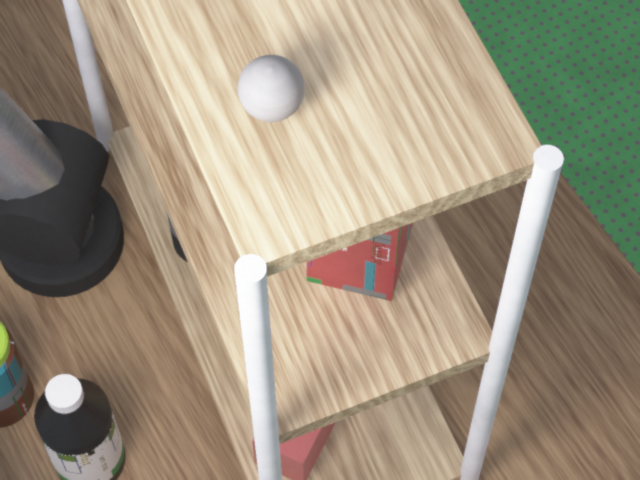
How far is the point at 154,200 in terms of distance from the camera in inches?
59.60

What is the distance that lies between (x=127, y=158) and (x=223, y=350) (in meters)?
0.24

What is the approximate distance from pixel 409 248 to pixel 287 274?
0.10 metres

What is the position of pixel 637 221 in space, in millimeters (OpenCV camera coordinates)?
(483, -28, 2304)

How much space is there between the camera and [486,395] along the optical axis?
1199 millimetres

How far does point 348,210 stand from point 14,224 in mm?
579

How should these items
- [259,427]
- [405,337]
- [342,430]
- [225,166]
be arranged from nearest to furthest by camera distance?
1. [225,166]
2. [259,427]
3. [405,337]
4. [342,430]

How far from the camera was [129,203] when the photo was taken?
153.3 cm

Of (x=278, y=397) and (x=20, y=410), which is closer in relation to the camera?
(x=278, y=397)

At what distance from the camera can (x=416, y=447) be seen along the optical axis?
1.39 m

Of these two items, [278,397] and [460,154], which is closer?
[460,154]

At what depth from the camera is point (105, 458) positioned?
4.388ft

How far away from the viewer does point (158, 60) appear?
930mm

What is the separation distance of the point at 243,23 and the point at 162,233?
578 millimetres

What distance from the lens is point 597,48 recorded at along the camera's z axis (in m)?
2.46

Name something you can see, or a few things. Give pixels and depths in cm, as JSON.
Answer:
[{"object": "bottle", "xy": [79, 430], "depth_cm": 128.1}]

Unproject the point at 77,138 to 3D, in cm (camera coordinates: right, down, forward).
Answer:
(-22.5, -9.4, 140.6)

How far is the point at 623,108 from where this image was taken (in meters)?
2.40
